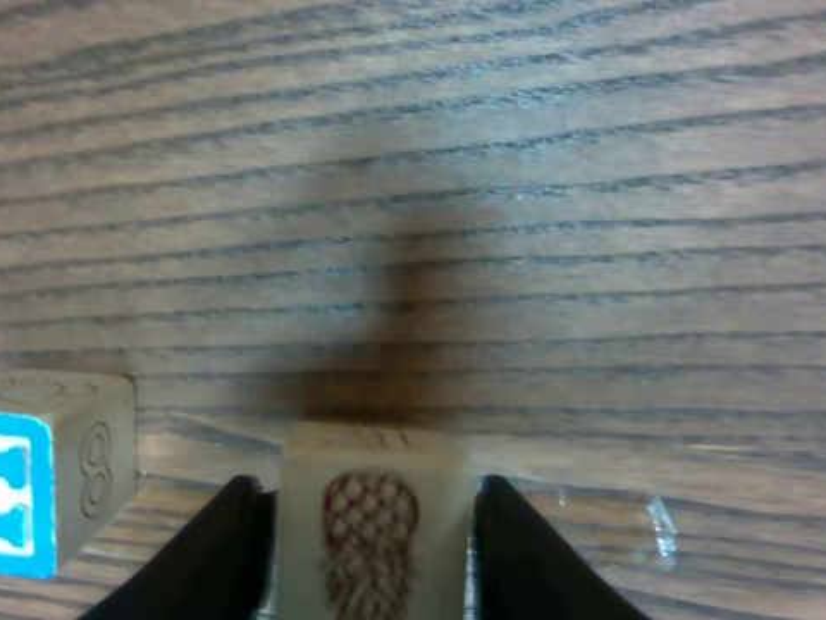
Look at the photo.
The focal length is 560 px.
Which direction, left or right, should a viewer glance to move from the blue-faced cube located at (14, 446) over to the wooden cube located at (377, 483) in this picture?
right
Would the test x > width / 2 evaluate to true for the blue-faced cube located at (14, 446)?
no
